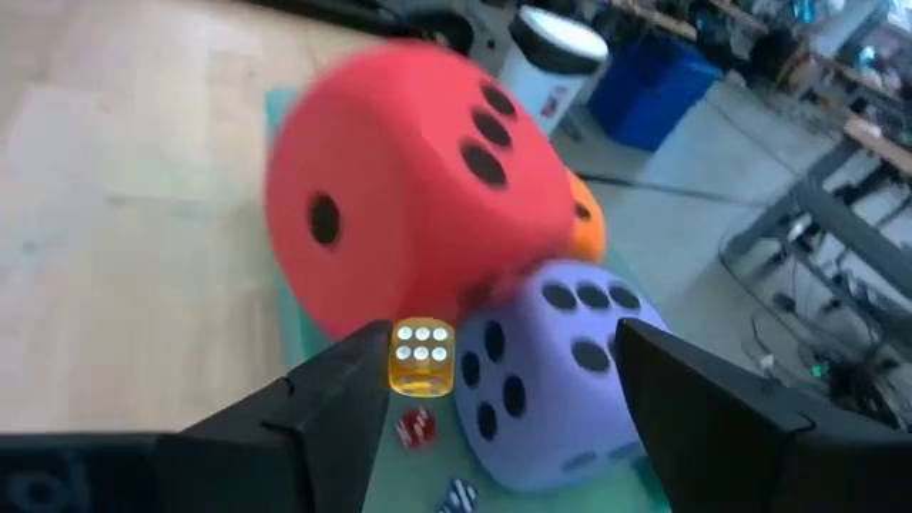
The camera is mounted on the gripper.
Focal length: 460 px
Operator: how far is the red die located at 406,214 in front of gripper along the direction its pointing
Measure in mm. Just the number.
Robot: 22
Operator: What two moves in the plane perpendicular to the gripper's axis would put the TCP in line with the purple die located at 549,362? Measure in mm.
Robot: 24 to the right, 42 down
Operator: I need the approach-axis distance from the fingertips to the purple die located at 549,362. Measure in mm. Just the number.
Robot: 55
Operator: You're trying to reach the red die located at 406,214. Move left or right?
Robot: left
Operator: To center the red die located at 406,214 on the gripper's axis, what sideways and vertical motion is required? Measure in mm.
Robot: 24 to the left, 25 up
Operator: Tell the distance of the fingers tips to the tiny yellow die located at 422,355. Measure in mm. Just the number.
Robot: 19
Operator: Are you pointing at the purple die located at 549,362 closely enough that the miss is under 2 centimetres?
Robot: no
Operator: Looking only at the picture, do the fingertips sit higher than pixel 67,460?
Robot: yes
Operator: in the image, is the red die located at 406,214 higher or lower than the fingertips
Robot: higher
